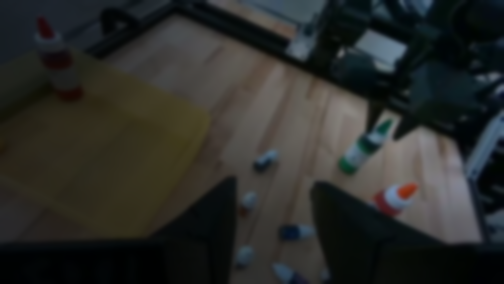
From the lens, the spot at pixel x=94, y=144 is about 348 mm away.
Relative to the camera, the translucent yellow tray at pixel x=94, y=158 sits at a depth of 336 mm.
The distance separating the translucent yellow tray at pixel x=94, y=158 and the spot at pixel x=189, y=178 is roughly 127 mm.
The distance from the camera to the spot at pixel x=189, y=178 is 354 mm.
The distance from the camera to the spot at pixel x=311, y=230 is 340 mm.
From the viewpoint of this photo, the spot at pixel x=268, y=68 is 565 mm away.
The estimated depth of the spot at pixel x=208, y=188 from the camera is 353 mm.
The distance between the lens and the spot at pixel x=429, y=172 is 490 mm.
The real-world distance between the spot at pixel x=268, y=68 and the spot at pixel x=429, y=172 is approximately 388 mm.
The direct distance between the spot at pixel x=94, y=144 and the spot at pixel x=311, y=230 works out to 317 mm.
